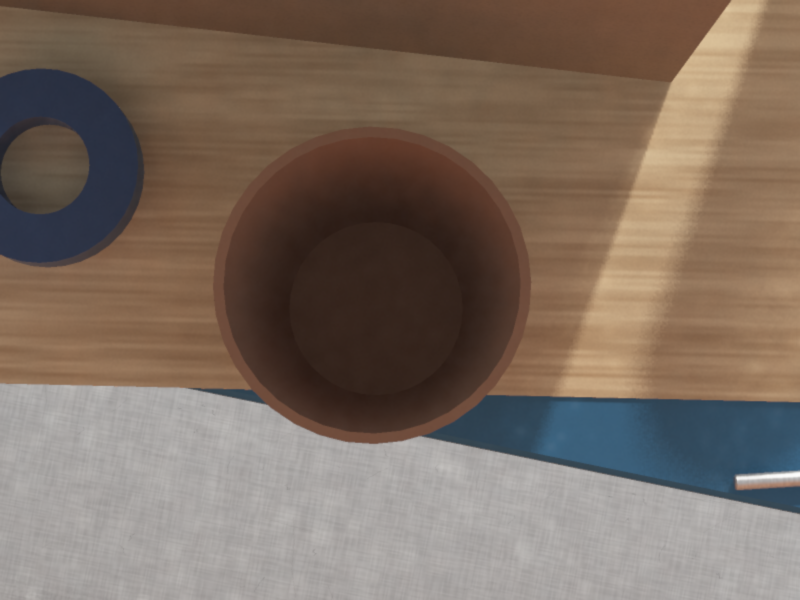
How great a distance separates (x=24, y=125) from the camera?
2.563 ft

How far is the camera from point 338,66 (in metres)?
0.792

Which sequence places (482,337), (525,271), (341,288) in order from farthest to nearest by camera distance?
1. (341,288)
2. (482,337)
3. (525,271)

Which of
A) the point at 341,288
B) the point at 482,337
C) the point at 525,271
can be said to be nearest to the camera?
the point at 525,271

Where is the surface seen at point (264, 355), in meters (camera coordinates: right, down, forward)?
(-0.041, 0.017, 0.709)

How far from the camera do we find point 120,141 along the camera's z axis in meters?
0.771

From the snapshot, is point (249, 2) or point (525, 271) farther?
point (249, 2)

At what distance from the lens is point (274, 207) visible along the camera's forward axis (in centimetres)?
70.3

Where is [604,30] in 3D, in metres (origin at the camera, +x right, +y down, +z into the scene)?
(0.062, -0.081, 0.713)

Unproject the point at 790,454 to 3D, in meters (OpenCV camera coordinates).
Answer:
(0.130, 0.051, 0.785)

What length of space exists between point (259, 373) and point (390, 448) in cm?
81.6

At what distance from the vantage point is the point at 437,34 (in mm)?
752

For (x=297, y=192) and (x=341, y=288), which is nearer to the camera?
(x=297, y=192)

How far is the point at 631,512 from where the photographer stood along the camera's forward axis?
1489 mm

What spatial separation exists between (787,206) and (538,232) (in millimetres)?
84

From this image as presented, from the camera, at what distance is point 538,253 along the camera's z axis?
0.788 metres

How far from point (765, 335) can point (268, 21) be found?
0.638 ft

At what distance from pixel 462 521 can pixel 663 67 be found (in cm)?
75.7

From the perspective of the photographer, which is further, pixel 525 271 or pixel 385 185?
pixel 385 185

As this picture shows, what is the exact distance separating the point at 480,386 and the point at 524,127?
0.482 ft

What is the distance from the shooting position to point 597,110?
791 mm

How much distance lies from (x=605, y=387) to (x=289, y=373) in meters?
0.117

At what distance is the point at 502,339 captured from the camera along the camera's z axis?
685 mm
